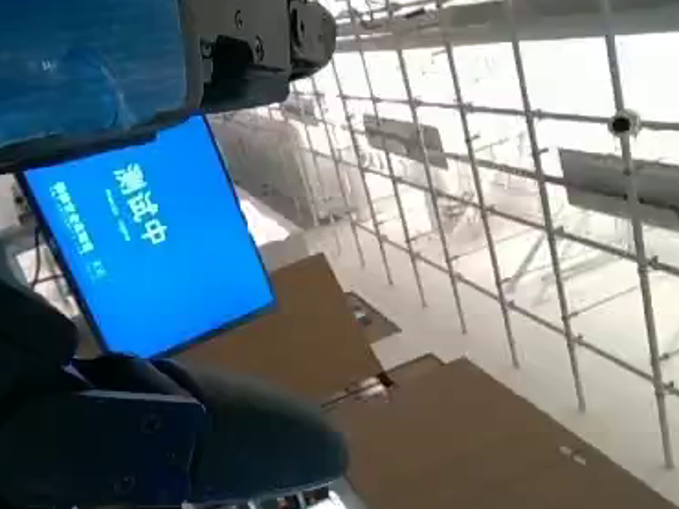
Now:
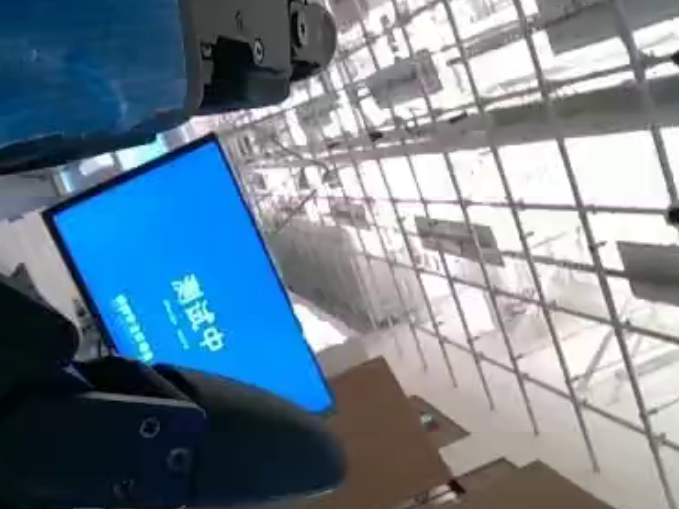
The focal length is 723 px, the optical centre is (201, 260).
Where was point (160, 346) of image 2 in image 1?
[100, 238]
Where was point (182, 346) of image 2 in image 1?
[123, 238]
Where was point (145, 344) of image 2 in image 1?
[85, 235]
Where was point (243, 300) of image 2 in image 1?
[188, 193]
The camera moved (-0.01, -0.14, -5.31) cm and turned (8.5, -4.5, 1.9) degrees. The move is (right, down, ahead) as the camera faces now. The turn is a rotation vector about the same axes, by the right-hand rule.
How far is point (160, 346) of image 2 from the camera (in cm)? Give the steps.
Match in image 1: (100, 238)
Lens distortion: small
Without the rotation = (100, 238) rotated by (-8.5, 4.5, -1.9) degrees = (158, 348)
Shift in x = 158 - 160 = -2 px, too small to triangulate
Depth: about 139.4 cm
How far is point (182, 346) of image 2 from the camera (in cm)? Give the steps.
Match in image 1: (123, 238)
Lens distortion: small
Without the rotation = (123, 238) rotated by (-8.5, 4.5, -1.9) degrees = (181, 347)
Shift in x = 181 - 182 = -1 px, too small to triangulate
Depth: about 140.6 cm
